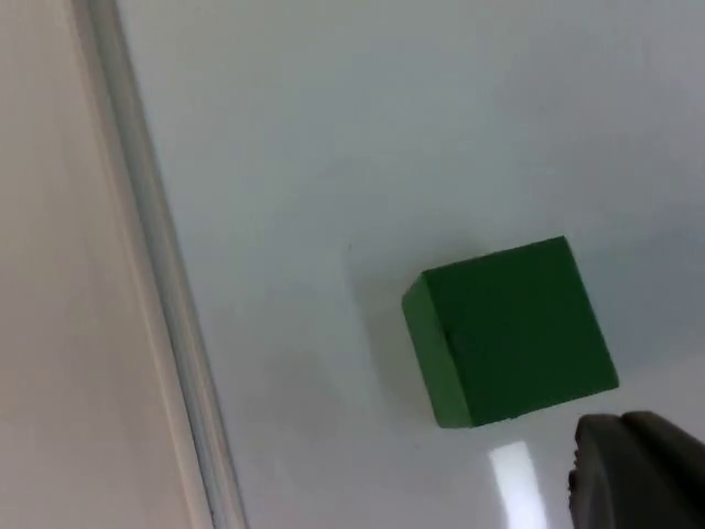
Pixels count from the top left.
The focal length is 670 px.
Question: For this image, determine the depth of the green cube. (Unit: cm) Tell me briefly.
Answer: The depth is 21.0cm.

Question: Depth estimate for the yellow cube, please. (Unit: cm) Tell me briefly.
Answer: The camera can't see the yellow cube from here.

